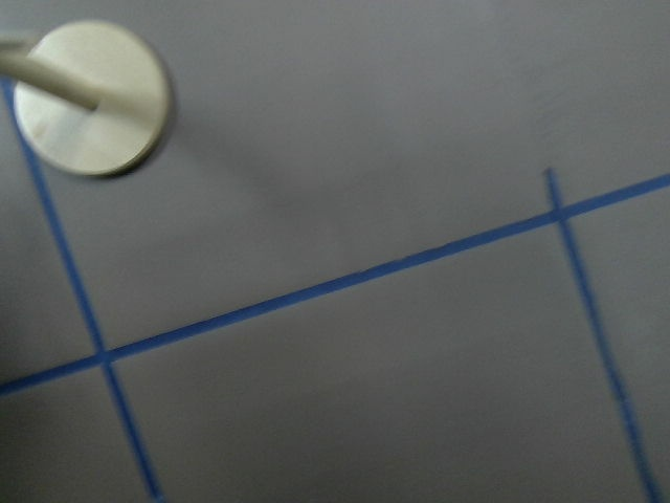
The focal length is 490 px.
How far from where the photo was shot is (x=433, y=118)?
0.394 m

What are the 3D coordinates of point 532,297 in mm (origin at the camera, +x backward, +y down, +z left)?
(-397, 35, -160)

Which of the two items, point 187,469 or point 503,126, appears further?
point 187,469

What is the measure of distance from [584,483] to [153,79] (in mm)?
486

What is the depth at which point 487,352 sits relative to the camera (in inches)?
15.77

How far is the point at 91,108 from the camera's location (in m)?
0.393

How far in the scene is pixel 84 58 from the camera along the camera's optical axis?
1.303ft

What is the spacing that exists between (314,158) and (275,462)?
0.845 ft

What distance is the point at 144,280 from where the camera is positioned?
412mm

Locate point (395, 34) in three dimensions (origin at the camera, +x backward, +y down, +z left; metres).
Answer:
(-0.393, -0.178, -0.048)

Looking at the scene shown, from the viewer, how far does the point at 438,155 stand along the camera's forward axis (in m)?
0.396

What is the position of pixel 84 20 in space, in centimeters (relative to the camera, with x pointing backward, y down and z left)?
(-40.3, -19.5, 20.9)

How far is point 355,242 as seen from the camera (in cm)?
40.2

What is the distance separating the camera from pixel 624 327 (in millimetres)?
395

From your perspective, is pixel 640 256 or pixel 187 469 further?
pixel 187 469

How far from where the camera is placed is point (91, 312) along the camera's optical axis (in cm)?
41.5

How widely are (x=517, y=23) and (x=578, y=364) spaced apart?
279 millimetres

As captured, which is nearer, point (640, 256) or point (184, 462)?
point (640, 256)

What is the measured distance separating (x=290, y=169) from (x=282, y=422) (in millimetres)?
213

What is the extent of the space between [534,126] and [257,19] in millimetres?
241

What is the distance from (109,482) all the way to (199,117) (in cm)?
32.2
